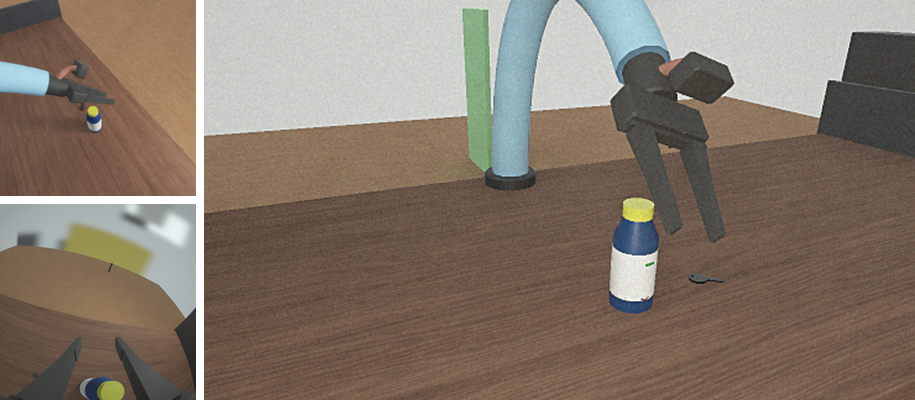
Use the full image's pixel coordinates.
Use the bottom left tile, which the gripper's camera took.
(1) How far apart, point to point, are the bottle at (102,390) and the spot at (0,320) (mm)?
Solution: 302
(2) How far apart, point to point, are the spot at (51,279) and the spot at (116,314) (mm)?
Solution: 1434
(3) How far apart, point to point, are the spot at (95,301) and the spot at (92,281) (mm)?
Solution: 737
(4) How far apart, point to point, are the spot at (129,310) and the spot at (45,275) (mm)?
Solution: 1930
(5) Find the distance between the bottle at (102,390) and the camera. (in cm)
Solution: 6.8
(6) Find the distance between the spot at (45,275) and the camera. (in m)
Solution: 1.730
